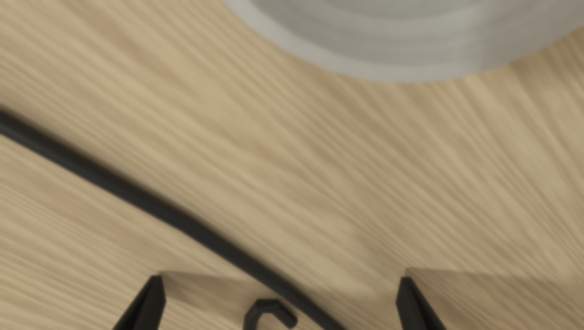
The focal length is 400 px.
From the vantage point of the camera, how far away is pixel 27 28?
87mm

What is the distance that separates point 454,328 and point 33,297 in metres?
0.15

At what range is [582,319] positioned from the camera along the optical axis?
0.15 meters

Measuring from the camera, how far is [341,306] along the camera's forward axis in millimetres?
142

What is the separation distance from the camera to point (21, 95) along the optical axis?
95 mm

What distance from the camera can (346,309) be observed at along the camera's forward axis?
143 mm

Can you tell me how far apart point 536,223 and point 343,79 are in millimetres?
79

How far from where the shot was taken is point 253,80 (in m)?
0.10

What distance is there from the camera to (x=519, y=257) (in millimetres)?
132

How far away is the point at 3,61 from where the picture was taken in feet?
0.30

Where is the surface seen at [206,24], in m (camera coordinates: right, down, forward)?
(-0.018, -0.031, 0.088)

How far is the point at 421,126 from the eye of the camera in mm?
104

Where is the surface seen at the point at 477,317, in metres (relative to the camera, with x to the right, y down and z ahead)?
(0.068, 0.056, 0.149)

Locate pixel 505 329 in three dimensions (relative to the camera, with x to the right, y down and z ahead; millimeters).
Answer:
(81, 63, 154)

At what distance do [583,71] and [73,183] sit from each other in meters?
0.13
